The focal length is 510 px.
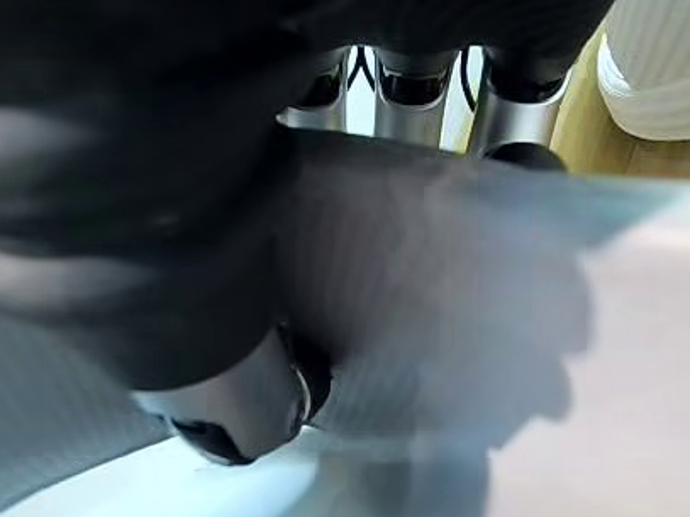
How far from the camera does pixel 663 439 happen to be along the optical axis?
0.11m

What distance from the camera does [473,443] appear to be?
0.379 feet

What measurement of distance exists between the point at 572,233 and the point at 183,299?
2.83 inches

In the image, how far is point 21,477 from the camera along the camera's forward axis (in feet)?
0.32

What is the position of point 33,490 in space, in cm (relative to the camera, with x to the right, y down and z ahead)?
(-6.0, 4.4, 10.2)

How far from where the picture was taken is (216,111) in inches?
2.01

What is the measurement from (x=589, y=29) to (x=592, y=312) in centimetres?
5.5

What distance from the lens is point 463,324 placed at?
0.10 meters

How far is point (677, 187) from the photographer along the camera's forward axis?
0.343ft

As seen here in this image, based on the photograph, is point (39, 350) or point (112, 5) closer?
point (112, 5)

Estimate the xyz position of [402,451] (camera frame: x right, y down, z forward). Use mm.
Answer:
(13, 44, 119)

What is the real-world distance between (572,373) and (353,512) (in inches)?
2.28

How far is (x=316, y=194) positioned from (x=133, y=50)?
0.05 m

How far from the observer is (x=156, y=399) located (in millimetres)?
72

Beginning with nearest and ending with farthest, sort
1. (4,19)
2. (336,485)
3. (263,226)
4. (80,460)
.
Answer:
(4,19)
(263,226)
(80,460)
(336,485)

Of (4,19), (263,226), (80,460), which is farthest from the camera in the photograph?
(80,460)

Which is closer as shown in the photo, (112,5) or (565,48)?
(112,5)

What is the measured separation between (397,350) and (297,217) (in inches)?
1.36

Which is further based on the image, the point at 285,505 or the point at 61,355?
the point at 285,505

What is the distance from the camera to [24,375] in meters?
0.08

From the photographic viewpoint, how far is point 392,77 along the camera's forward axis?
4.30 inches

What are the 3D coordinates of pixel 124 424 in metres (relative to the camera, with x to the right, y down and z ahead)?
(-0.038, 0.028, 0.091)

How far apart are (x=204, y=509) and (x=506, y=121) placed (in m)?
0.10
